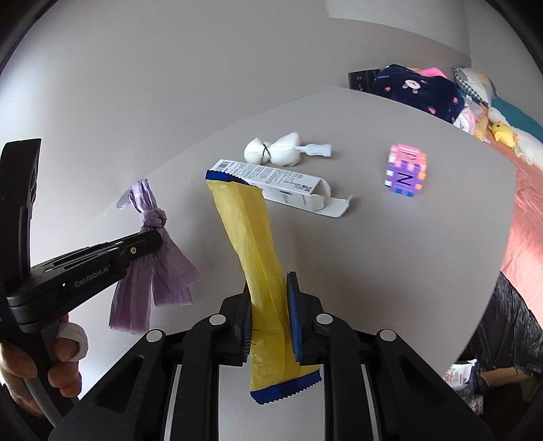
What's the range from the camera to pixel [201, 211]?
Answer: 24.1 cm
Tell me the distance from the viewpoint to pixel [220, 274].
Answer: 18.0 cm
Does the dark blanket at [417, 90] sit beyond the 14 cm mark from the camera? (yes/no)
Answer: Yes
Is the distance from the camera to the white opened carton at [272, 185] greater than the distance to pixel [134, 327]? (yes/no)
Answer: Yes
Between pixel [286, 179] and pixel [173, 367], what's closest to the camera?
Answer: Pixel [173, 367]
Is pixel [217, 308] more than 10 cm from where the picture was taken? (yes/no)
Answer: Yes
